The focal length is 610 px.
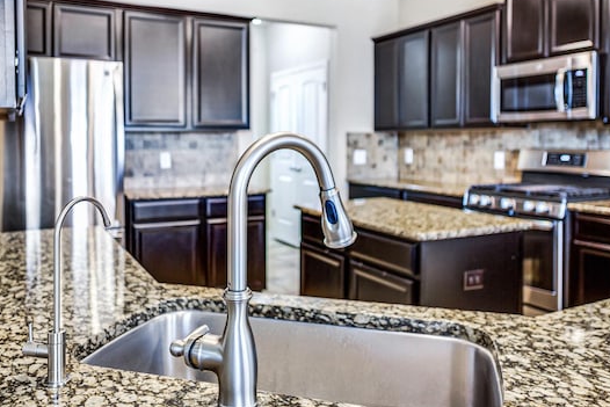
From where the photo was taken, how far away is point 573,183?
427 centimetres

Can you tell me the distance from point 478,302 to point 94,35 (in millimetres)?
3164

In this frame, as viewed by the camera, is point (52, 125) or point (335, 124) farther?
point (335, 124)

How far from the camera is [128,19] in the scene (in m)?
4.33

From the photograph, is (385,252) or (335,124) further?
(335,124)

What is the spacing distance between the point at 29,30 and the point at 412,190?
3.01m

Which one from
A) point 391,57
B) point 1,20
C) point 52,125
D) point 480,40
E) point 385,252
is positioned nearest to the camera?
point 1,20

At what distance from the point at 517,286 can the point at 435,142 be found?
2.96m

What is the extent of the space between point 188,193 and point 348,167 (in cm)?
186

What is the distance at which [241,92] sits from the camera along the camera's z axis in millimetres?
4782

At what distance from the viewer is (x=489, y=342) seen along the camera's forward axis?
117 centimetres

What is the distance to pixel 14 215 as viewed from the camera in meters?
3.69

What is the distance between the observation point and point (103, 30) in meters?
4.25

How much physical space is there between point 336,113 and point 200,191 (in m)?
1.79

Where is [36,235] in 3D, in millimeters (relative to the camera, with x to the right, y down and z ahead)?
(-1093, 132, 2435)

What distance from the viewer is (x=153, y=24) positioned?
4.43 m

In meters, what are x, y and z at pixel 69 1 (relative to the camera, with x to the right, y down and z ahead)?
(-1.61, -1.38, 4.12)

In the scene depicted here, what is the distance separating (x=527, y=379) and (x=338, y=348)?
0.50m

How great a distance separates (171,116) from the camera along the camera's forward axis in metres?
4.52

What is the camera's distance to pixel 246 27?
15.7 feet

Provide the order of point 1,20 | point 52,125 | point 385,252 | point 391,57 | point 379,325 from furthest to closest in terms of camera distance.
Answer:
point 391,57 > point 52,125 > point 385,252 > point 379,325 > point 1,20

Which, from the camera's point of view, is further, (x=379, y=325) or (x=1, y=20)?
(x=379, y=325)

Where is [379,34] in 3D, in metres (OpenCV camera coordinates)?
(0.71, -1.61, 5.80)
